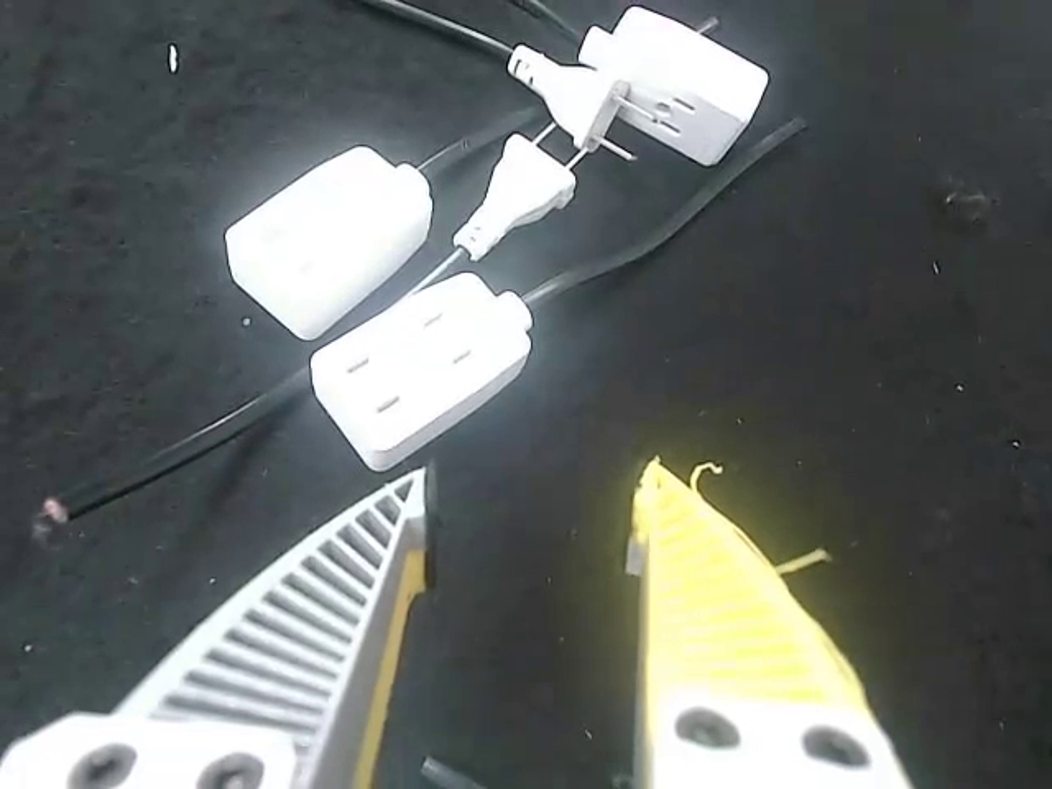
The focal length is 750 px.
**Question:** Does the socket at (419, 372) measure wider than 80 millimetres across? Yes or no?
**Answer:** No

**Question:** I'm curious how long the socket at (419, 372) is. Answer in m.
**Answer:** I make the socket at (419, 372) about 0.057 metres.

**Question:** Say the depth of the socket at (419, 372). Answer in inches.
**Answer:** Somewhere near 6.9 inches.

